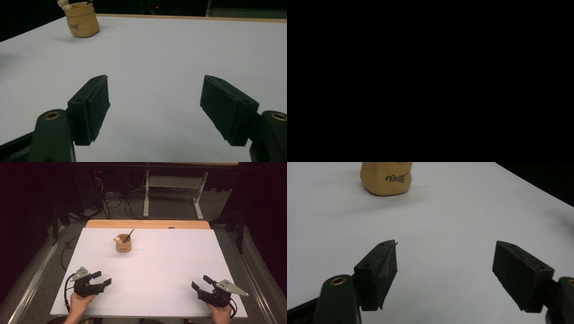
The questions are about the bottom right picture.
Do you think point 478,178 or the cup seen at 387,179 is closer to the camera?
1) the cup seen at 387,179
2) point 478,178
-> 1) the cup seen at 387,179
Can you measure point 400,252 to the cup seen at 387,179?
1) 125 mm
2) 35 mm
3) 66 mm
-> 1) 125 mm
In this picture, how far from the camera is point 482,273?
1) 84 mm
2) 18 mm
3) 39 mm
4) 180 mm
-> 4) 180 mm
